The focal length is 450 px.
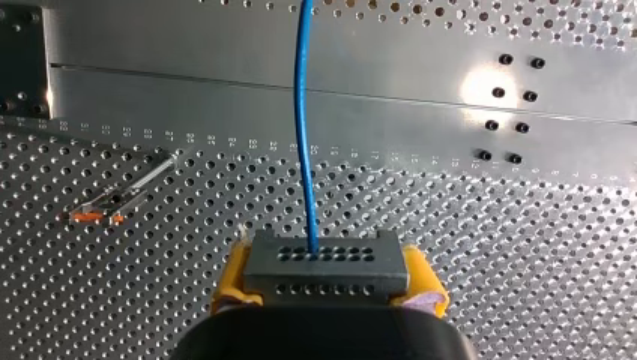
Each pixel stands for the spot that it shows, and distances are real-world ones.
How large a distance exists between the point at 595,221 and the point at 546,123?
120mm

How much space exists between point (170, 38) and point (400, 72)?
0.211 meters

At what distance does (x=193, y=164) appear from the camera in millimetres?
449

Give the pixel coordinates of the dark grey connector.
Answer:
(323, 270)

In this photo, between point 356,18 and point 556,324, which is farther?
point 556,324

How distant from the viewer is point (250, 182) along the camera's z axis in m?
0.450

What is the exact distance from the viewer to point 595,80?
42.4 centimetres

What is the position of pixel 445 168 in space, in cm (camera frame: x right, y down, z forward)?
(12.4, -2.4, 44.8)

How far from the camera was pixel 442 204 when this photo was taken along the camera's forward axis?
460 mm

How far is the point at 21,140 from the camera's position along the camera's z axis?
436 millimetres

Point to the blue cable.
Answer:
[302,113]

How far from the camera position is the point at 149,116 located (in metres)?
0.430

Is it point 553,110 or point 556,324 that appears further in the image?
point 556,324

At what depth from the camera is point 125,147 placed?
43.8 centimetres

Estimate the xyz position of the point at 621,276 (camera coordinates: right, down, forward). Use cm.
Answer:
(32.3, 9.0, 48.7)

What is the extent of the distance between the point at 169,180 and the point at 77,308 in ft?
0.592

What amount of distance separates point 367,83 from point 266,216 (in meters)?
0.166

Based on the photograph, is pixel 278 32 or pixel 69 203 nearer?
pixel 278 32

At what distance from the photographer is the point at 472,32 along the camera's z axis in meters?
0.410
